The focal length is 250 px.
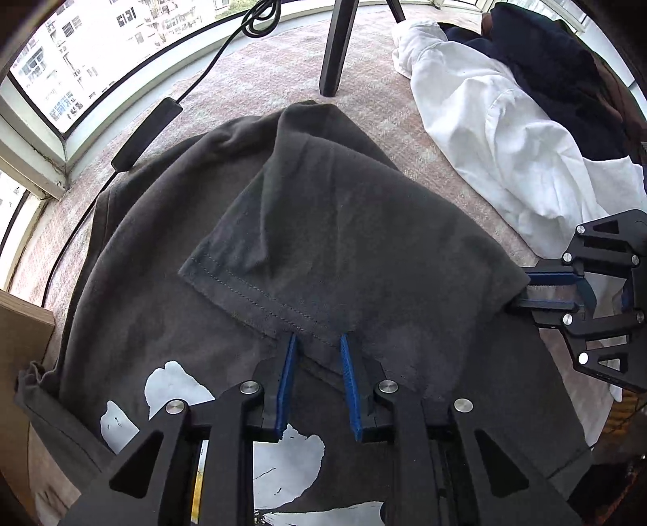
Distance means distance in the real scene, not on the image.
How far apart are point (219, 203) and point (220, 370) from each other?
3.34 inches

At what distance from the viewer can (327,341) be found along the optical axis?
11.0 cm

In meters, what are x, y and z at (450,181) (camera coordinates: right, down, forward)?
(0.089, -0.063, 0.145)

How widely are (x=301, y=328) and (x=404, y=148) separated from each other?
0.13 meters

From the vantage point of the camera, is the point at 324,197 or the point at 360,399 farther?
the point at 324,197

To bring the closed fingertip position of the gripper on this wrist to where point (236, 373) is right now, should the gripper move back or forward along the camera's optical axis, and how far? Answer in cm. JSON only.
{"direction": "back", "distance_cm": 2.7}

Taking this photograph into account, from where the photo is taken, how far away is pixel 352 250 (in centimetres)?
11.3

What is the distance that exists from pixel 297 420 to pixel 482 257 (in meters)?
0.12

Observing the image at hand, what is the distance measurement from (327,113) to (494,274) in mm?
132

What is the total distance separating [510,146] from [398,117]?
8.6 centimetres

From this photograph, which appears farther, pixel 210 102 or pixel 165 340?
pixel 210 102

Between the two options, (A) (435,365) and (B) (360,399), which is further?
(A) (435,365)

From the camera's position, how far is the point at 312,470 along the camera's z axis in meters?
0.09

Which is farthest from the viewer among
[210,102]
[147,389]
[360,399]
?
[210,102]

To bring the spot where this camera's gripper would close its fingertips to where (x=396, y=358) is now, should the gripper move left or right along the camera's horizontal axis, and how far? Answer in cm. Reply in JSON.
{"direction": "right", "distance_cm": 3.6}

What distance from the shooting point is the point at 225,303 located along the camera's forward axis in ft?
0.36

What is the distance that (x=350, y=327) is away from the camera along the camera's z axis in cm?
11.2

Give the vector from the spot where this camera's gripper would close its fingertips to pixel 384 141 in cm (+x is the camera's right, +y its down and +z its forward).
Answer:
(4.3, -12.4, 1.7)

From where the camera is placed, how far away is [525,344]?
118 mm

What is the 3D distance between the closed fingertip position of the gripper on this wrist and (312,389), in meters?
0.03

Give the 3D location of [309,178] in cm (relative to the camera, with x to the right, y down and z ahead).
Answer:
(-0.6, -4.7, 11.6)

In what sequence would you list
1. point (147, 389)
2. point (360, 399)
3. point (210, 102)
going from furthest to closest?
point (210, 102) > point (147, 389) > point (360, 399)

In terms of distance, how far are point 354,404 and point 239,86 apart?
226mm

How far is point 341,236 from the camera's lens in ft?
0.37

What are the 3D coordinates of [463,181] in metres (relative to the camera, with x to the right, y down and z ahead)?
(0.101, -0.066, 0.146)

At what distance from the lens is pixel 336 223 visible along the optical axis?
11.5 centimetres

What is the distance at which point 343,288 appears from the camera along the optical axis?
0.370ft
